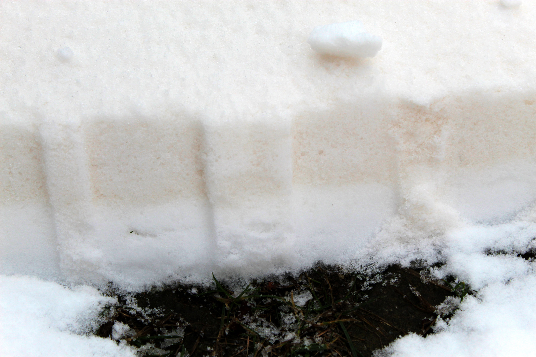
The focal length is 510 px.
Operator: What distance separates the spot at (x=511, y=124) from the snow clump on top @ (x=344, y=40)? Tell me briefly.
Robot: About 13.6 centimeters, straight-line.
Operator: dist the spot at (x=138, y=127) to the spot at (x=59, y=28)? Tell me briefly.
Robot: 9.4 centimeters
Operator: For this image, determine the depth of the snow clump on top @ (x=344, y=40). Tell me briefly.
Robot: About 34.3 centimeters from the camera.
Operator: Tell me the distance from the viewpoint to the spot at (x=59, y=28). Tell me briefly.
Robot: About 36.2 centimeters from the camera.
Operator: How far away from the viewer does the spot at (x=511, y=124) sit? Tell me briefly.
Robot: The camera is 36.7 centimeters from the spot at (x=511, y=124).
